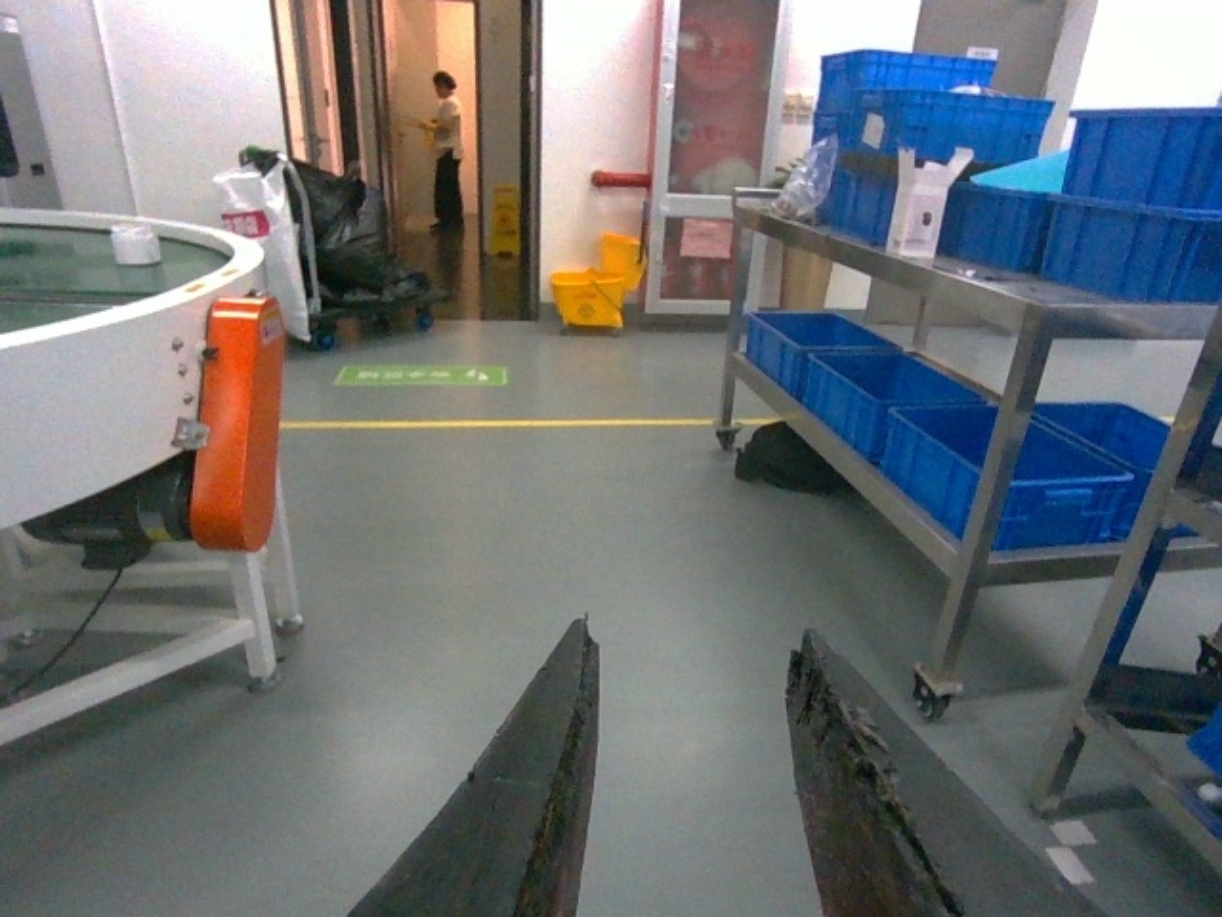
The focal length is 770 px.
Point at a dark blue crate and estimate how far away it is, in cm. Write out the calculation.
Pixel: (1156, 157)
Edges: (1142, 109), (1142, 203)
Size in the image = 203 − 109 = 94 px
Physical size ≈ 16.9 cm
Depth = focal length × physical size / size in the image = 770 × 16.9 / 94 = 138.4 cm
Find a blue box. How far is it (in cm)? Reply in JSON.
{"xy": [995, 228], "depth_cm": 172.4}
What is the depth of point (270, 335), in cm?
135.1
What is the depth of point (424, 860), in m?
0.06
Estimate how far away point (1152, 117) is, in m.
1.37
